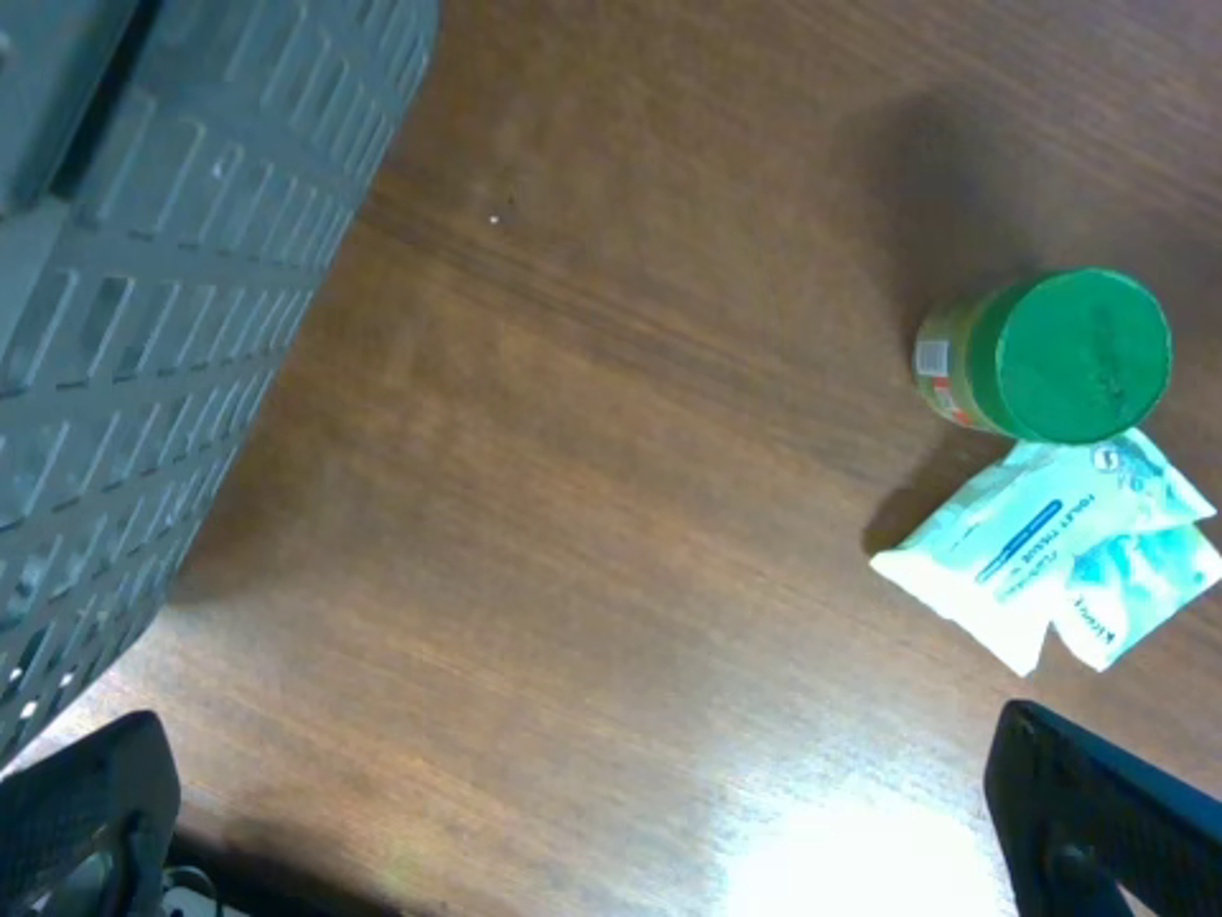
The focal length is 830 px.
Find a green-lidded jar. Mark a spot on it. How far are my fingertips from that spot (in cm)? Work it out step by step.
Where the fingertips would meet: at (582, 753), depth: about 9.5 cm
Green-lidded jar: at (1047, 357), depth: about 30.4 cm
Ahead = object depth - fingertip depth = 30.4 - 9.5 = 20.9 cm
Right of the fingertips: about 17.0 cm
Down from the fingertips: about -7.2 cm
Straight-line distance = sqrt(ahead^2 + right^2 + down^2) = sqrt(20.9^2 + 17.0^2 + (-7.2)^2) = 27.9 cm
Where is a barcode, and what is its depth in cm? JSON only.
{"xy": [933, 347], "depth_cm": 35.9}
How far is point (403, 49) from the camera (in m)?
0.306
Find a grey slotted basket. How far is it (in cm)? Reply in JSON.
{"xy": [95, 327], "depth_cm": 18.3}
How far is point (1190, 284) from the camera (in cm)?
38.1
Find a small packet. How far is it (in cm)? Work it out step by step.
Location: (1062, 546)
Edge pixels: (968, 629), (1173, 468)
Span in pixels = sqrt((1173 - 968)^2 + (629 - 468)^2) = 261 px
Real span: about 11.0 cm
Depth = focal length * real span / span in pixels = 830 * 11.0 / 261 = 35.0 cm
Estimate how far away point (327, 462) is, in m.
0.398
